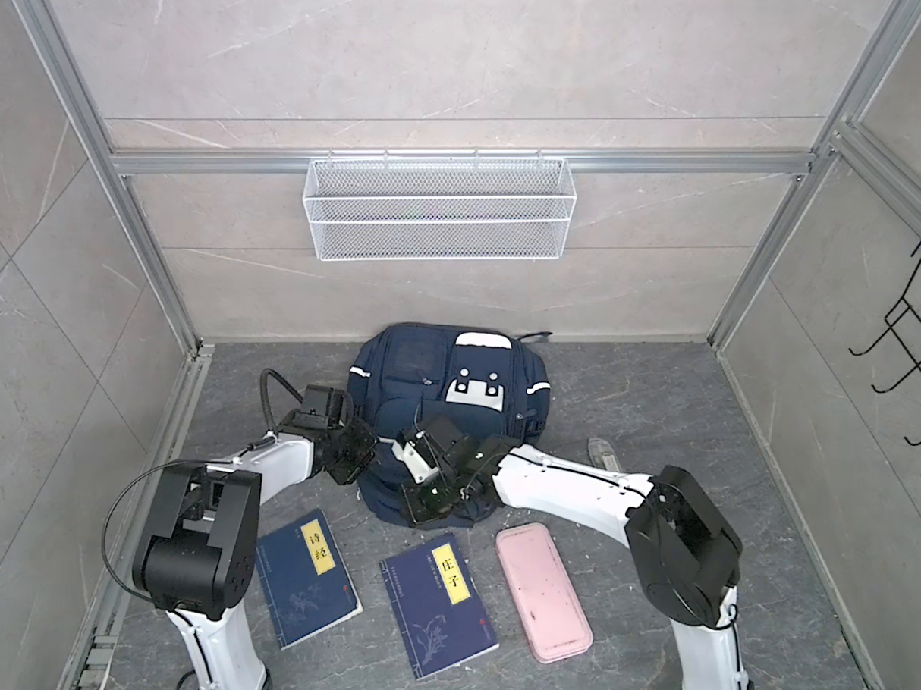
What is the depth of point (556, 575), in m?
0.87
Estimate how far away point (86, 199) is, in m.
0.91
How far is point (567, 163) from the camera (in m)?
0.91
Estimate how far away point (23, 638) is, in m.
0.77
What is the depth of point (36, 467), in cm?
78.9
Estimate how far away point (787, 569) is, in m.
0.91
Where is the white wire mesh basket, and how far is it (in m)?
(444, 215), 0.901 m
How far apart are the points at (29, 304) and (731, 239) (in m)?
1.20
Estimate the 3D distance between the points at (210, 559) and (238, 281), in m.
0.78
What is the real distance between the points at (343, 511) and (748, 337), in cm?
93.0
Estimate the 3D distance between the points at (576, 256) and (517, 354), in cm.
22.5
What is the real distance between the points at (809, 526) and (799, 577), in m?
0.15
